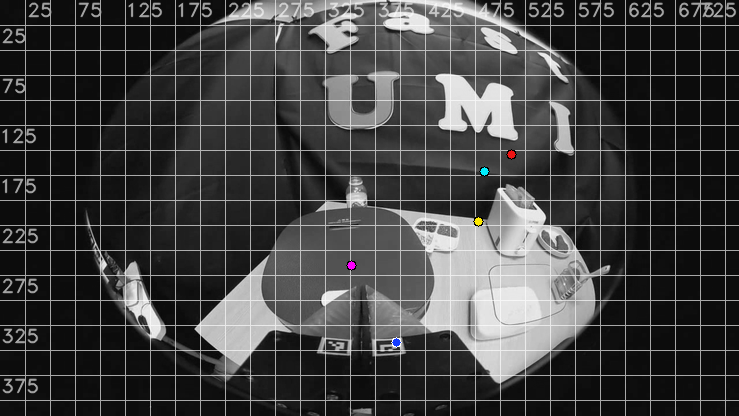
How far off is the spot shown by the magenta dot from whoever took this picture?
The camera is 20.4 centimeters from the spot shown by the magenta dot.
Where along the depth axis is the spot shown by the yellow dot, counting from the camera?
Approximately 61.4 centimeters.
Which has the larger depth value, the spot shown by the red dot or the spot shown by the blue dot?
The spot shown by the red dot, it's more distant.
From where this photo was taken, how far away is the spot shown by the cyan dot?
Around 59.5 centimeters.
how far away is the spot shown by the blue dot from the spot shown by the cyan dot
Approximately 72.4 centimeters.
